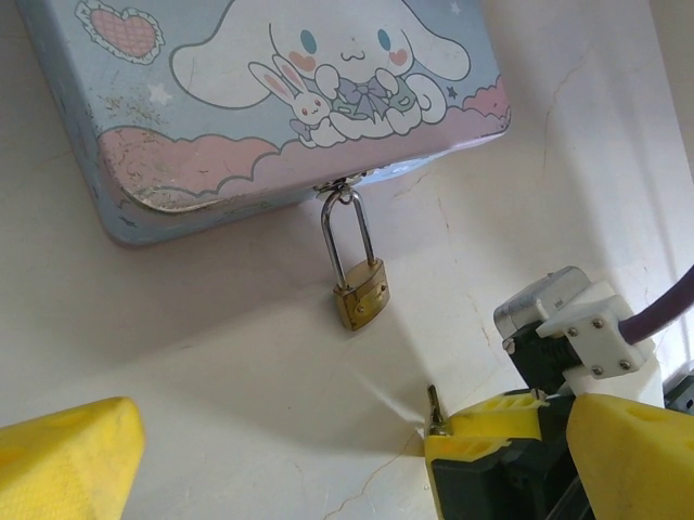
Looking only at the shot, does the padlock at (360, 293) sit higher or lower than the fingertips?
higher
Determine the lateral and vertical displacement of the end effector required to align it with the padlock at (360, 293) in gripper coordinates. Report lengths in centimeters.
right: 0.4 cm / down: 3.2 cm
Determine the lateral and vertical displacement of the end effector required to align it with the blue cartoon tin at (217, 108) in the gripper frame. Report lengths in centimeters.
left: 3.9 cm / up: 5.8 cm
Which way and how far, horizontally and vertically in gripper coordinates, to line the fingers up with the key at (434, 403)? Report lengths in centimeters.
right: 4.7 cm / down: 10.9 cm
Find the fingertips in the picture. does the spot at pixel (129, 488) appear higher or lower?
lower
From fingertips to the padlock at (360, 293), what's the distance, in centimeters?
11.4 cm
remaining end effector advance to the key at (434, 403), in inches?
4.6 in
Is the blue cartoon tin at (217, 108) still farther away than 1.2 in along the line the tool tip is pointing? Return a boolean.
true
